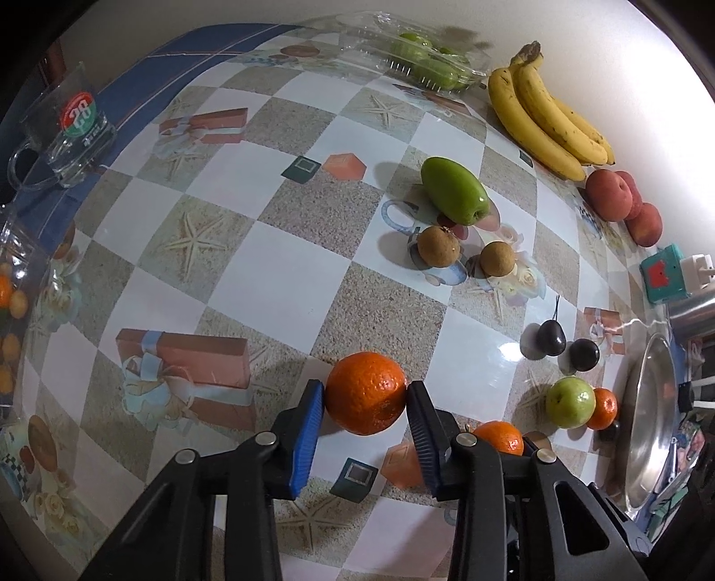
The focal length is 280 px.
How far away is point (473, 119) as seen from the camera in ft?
0.757

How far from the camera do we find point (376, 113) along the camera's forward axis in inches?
7.74

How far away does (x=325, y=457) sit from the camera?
0.437 feet

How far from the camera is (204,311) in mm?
139

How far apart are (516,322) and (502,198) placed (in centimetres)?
11.0

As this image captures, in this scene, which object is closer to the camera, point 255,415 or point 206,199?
point 255,415

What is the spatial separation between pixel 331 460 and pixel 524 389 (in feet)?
0.460

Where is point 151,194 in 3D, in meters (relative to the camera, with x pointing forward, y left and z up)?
(0.145, 0.158, 0.090)

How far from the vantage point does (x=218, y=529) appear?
0.108 m

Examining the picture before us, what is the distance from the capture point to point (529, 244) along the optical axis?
0.650 feet

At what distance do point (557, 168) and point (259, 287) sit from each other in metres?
0.340

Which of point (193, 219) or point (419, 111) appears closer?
point (193, 219)

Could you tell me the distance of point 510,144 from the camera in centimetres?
23.0

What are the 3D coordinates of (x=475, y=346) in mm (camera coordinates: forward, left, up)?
(167, -73, -20)

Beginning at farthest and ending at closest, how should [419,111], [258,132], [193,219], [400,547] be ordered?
[419,111], [258,132], [193,219], [400,547]

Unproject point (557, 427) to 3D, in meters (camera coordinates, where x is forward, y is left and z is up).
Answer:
(0.167, -0.157, -0.091)

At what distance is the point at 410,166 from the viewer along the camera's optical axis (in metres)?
0.191

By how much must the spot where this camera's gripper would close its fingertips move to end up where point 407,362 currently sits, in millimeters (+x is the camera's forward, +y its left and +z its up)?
(25, -26, 7)

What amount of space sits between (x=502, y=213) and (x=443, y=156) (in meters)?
0.070

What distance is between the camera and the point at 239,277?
0.147 m

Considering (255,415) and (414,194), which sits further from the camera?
(414,194)

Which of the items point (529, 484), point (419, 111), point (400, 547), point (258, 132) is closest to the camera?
point (529, 484)

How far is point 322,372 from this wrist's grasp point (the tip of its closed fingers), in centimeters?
2.6

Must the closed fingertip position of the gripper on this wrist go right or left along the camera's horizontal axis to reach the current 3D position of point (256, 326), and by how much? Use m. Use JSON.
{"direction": "left", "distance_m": 0.058}

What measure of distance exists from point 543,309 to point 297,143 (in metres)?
0.233

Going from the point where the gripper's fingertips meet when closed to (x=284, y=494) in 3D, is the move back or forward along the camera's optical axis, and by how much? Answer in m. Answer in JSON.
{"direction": "back", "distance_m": 0.066}

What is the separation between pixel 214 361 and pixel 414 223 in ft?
0.503
